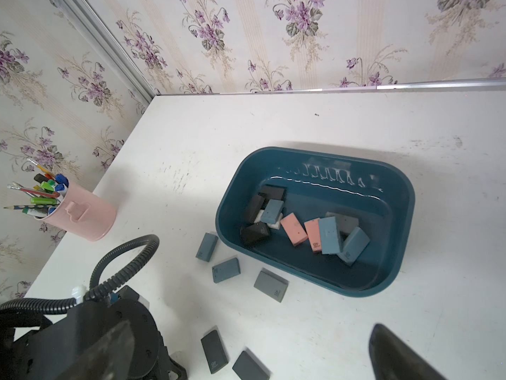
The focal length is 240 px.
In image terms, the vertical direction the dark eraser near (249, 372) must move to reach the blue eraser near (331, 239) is up.
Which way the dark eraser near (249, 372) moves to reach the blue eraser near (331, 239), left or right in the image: right.
